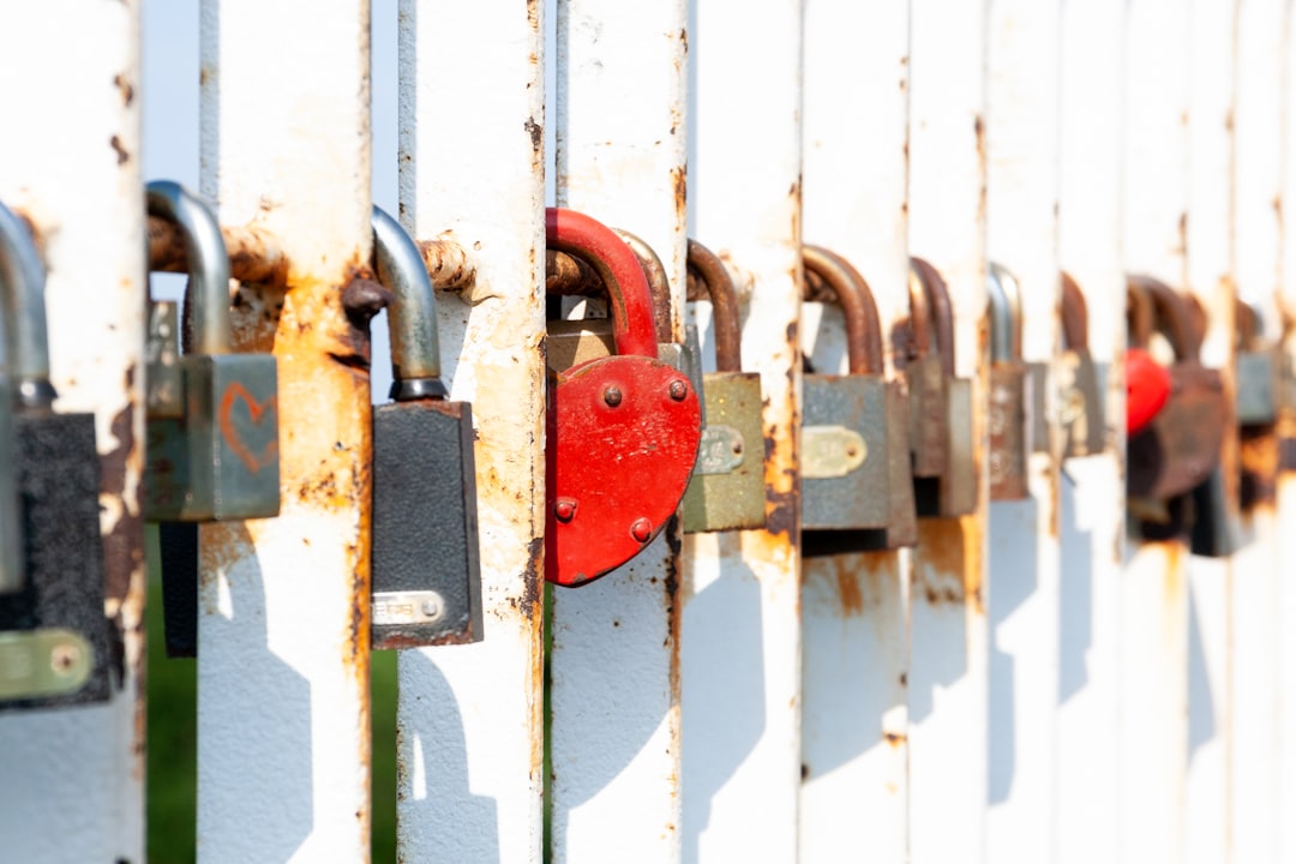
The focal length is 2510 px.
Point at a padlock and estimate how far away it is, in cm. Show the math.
Position in the image: (421, 472)
Edges: (394, 219), (433, 642)
Apparent span = √((433 − 394)² + (642 − 219)²) = 425 px
Physical span ≈ 9.9 cm
Depth = focal length × physical span / apparent span = 2510 × 9.9 / 425 = 58.5 cm
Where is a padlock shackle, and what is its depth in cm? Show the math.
Position in the image: (407, 312)
Edges: (382, 209), (423, 397)
Apparent span = √((423 − 382)² + (397 − 209)²) = 192 px
Physical span ≈ 4.5 cm
Depth = focal length × physical span / apparent span = 2510 × 4.5 / 192 = 58.8 cm
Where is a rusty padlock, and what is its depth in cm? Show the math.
Position in the image: (615, 423)
Edges: (610, 570), (615, 233)
Apparent span = √((615 − 610)² + (570 − 233)²) = 337 px
Physical span ≈ 9.0 cm
Depth = focal length × physical span / apparent span = 2510 × 9.0 / 337 = 67.0 cm
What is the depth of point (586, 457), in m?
0.676
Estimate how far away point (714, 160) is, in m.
0.788
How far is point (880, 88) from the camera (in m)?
0.844
